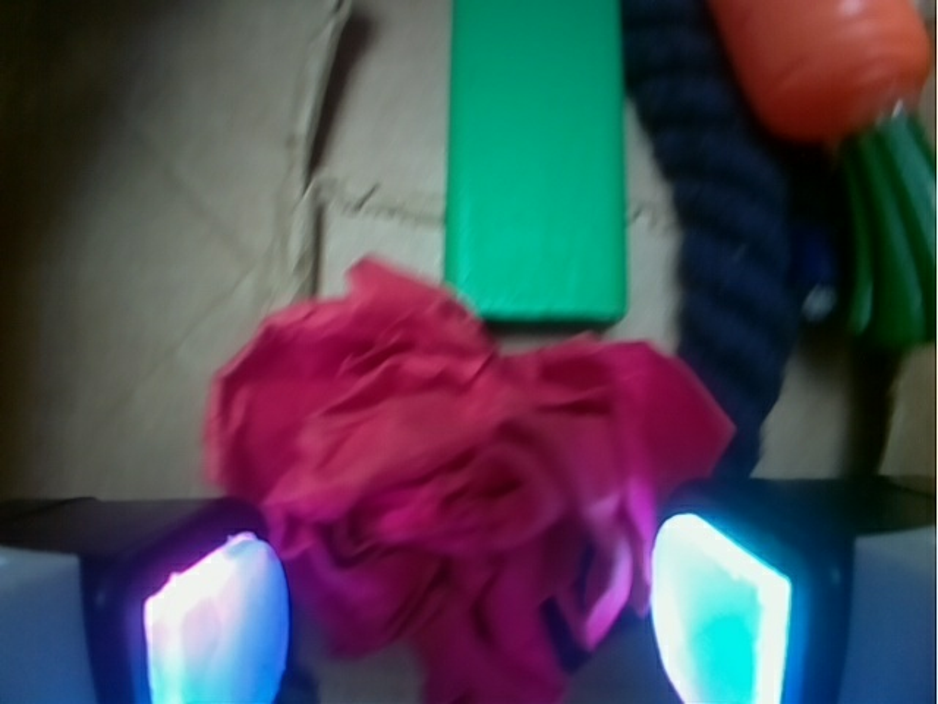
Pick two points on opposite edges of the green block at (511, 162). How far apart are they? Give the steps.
Physical size ≈ 2.9 cm
Endpoints: (447, 162), (625, 162)
Size in pixels = 625 - 447 = 178 px
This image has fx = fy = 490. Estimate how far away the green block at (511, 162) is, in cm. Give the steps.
Distance = focal length × physical size / size in pixels = 490 × 2.9 / 178 = 8.0 cm
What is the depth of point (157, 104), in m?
0.099
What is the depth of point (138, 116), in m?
0.099
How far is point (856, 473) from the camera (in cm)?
8.6
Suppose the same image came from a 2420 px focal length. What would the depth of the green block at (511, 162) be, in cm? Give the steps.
Distance = focal length × physical size / size in pixels = 2420 × 2.9 / 178 = 39.4 cm
